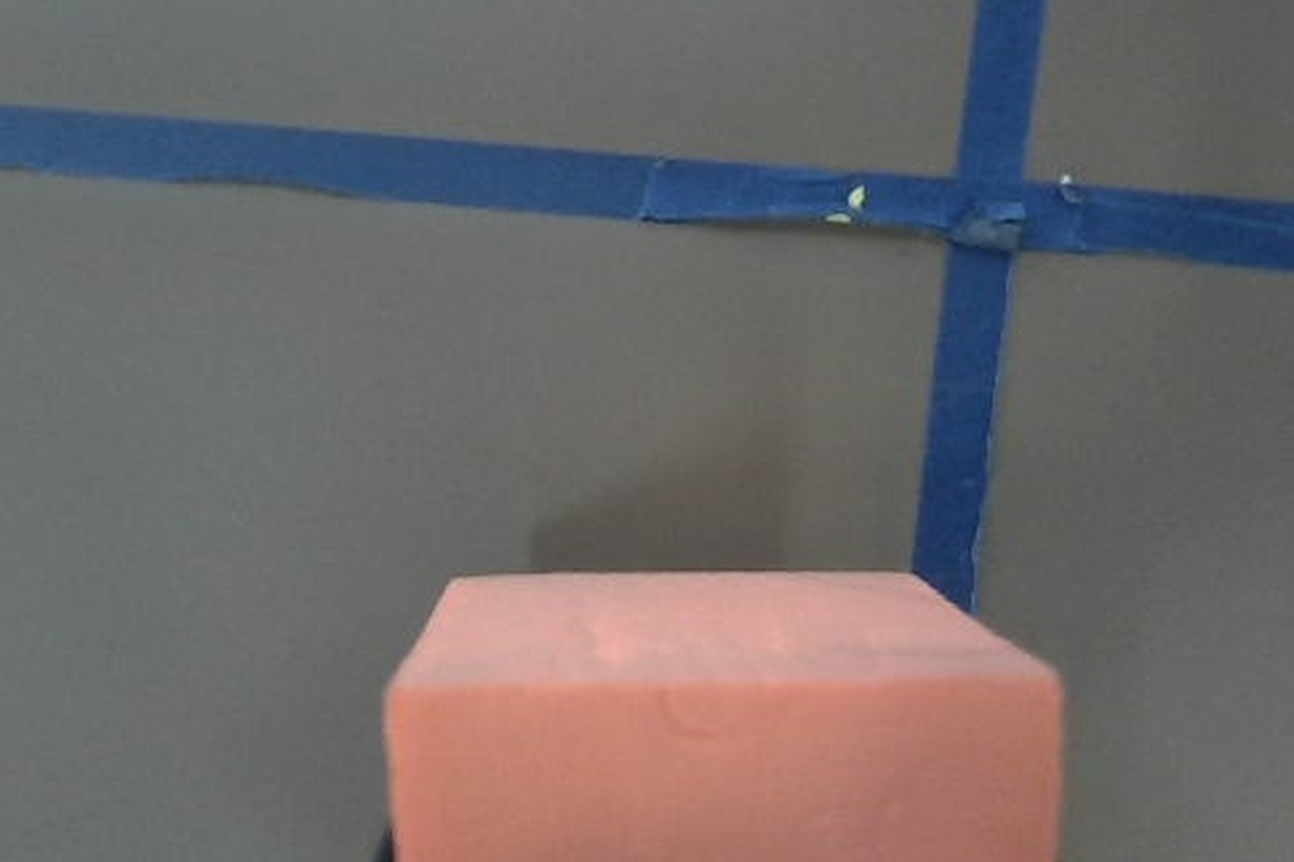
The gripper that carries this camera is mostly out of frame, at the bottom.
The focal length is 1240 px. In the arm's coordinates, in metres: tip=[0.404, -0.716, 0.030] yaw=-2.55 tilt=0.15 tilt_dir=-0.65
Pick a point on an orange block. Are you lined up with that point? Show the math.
Orange block: pixel (711, 791)
Where the gripper would land: (692, 826)
Error right in the picture ≈ 0.002 m
Error up in the picture ≈ 0.016 m
Picture right, in the arm's axes = (cos(yaw), sin(yaw)) = (cos(-2.55), sin(-2.55)) = (-0.830, -0.558)
Picture up, in the arm's axes = (-sin(yaw), cos(yaw)) = (0.558, -0.830)
Move = error right * picture right + error up * picture up = 0.002 * (-0.830, -0.558) + 0.016 * (0.558, -0.830) = (0.007, -0.014) m
New position = tip + move = (0.404, -0.716) + (0.007, -0.014) = (0.411, -0.730) m
Length of the move = sqrt(0.007^2 + (-0.014)^2) = 0.016 m
Lined up (within 0.02 m)? 0.016 < 0.02, so yes
